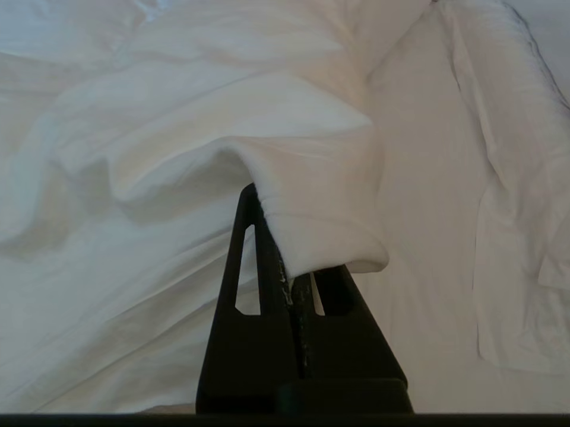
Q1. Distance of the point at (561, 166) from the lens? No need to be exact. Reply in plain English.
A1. Around 0.53 m.

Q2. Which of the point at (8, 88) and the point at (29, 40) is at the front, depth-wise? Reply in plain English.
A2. The point at (8, 88) is closest.

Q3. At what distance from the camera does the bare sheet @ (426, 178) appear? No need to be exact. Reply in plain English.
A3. The depth is 0.57 m.

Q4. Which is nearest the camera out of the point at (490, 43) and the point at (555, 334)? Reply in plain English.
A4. The point at (555, 334), I think.

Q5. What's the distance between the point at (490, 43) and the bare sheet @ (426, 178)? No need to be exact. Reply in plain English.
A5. It comes to 0.35 m.

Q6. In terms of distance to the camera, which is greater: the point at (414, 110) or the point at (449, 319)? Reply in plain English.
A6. Probably the point at (414, 110).

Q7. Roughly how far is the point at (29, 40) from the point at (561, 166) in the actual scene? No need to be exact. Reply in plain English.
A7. It's about 0.79 m.

